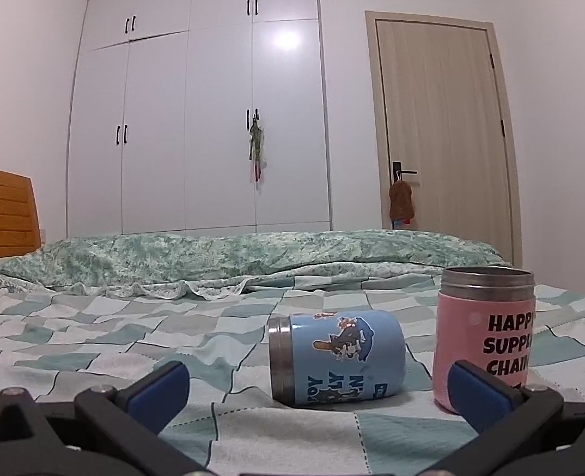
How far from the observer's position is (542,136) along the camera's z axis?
202.3 cm

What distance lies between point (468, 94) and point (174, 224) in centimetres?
201.4

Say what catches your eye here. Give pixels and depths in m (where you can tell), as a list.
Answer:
- white wardrobe (213, 118): 2.389 m
- blue cartoon cup (338, 361): 0.318 m
- checkered bedspread (77, 336)
- rumpled green quilt (240, 254): 1.228 m
- door (442, 134): 2.352 m
- pink cup (485, 336): 0.266 m

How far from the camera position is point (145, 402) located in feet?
0.35

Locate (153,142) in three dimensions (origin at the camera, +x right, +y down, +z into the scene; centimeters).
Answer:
(-86.5, -60.1, 239.9)

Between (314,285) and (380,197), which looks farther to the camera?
(380,197)

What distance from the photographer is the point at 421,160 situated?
235.2 cm

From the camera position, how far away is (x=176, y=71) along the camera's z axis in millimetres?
2403

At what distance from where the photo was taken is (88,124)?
241.9cm

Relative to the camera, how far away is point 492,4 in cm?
234.7

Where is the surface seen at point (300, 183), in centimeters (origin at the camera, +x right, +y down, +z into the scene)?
(4.7, -31.7, 236.8)

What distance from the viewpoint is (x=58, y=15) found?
6.962 feet

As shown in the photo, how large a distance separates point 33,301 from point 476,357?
104.5cm

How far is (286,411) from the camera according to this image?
26.5 centimetres

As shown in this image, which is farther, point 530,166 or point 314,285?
point 530,166

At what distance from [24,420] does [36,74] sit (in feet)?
8.69

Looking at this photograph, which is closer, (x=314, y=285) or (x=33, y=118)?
(x=314, y=285)

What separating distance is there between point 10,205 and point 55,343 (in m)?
1.60
